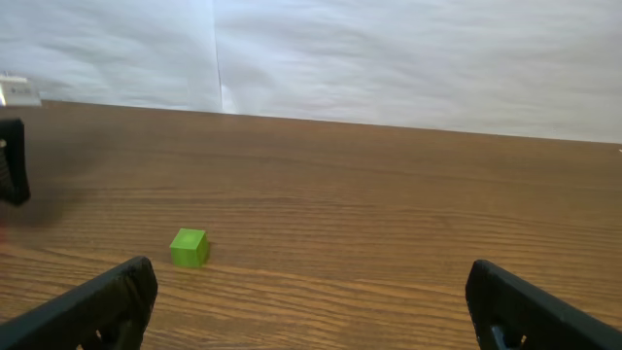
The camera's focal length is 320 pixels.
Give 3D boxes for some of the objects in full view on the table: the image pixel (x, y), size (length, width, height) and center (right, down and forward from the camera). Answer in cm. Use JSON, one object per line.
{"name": "green cube", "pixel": [190, 248], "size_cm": [3.0, 2.3, 3.0], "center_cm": [-11.9, 7.4, 31.4]}

